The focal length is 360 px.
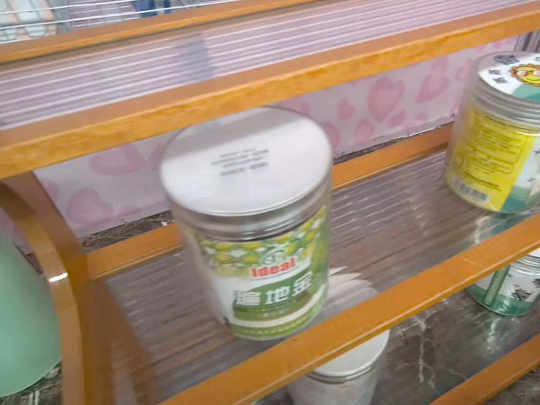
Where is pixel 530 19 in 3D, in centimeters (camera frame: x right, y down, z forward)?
(12.9, -8.4, 16.9)

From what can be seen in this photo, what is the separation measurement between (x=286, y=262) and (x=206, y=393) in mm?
82

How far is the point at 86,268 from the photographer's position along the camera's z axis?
26.4 centimetres

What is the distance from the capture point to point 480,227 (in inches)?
9.99

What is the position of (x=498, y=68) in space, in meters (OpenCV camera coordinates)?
(0.163, -0.089, 0.245)

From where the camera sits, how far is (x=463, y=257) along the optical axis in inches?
9.18

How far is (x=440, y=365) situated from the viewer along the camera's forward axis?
334 mm

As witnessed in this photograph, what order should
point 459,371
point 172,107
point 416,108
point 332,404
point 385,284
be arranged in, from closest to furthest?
1. point 172,107
2. point 385,284
3. point 332,404
4. point 459,371
5. point 416,108

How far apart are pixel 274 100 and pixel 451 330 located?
1.096 ft

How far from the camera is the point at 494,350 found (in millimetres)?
335

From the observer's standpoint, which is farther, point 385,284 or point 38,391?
point 38,391

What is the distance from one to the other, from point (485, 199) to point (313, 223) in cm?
17.5

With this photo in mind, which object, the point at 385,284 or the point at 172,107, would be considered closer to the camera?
the point at 172,107

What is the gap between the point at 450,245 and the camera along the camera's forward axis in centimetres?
24.6

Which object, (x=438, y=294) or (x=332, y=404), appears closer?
(x=438, y=294)

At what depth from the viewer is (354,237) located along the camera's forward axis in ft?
0.86

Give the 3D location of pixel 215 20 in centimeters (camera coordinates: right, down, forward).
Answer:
(-2.6, -8.6, 19.5)

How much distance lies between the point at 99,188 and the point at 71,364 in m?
0.36

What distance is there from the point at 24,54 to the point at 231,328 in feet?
0.53

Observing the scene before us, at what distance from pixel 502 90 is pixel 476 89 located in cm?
1.8

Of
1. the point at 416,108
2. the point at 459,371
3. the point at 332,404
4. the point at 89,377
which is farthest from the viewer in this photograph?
the point at 416,108

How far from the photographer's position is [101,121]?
12.6cm

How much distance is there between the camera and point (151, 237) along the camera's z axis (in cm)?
28.1
